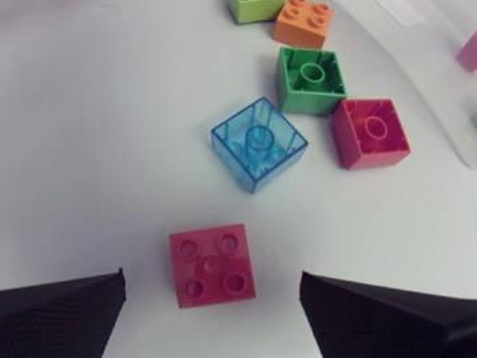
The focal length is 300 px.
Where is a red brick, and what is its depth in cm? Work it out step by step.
Position in the image: (213, 266)
Endpoints: (171, 272), (249, 260)
Size in the image = √((249 - 171)² + (272 - 260)²) = 79 px
True size ≈ 3.2 cm
Depth = focal length · true size / size in the image = 300 · 3.2 / 79 = 12.2 cm
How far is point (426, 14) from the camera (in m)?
0.19
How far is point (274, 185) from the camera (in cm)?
14.8
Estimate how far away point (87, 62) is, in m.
0.17
